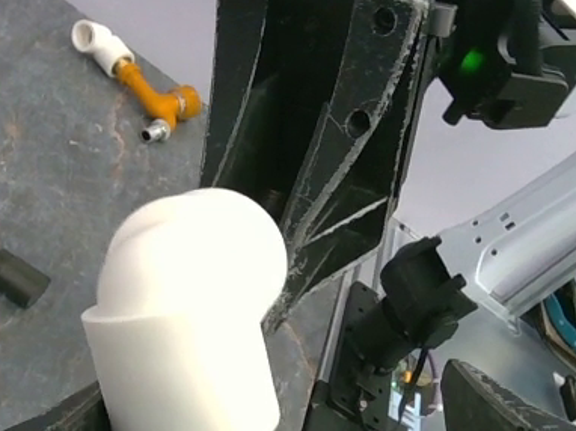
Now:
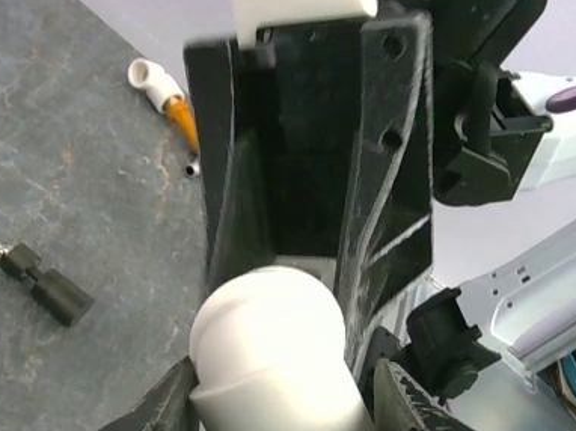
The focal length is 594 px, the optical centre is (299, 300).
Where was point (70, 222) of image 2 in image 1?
[20, 199]
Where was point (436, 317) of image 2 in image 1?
[415, 268]
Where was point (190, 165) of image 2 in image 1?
[146, 129]
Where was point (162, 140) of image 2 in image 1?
[114, 106]
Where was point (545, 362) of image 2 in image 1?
[527, 305]
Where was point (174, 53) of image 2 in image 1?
[121, 12]
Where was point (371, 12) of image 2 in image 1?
moved
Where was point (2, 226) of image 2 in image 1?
out of view
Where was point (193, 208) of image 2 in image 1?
[153, 174]
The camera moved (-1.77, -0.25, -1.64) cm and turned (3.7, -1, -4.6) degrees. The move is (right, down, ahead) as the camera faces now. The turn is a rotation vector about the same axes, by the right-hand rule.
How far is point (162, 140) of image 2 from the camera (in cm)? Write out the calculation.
Match in image 1: (114, 106)
Lens distortion: small
Without the rotation = (114, 106) rotated by (-3.7, 1, 4.6) degrees = (143, 135)
Parallax in x = 143 - 162 = -19 px
Pixels from centre = 143 - 299 = -156 px
Depth = (focal length * move right - pixels from centre * move ahead) / parallax = (594 * (-1.77) - (-156) * (-1.64)) / (-19) = (-1051.38 - 255.84) / (-19) = -1307.22 / (-19) = 68.8 cm
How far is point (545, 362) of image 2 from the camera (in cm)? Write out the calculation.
Match in image 1: (527, 305)
Lens distortion: small
Without the rotation = (527, 305) rotated by (-3.7, 1, 4.6) degrees = (537, 362)
Parallax in x = 537 - 545 = -8 px, too small to triangulate
Estimated depth: about 91.2 cm
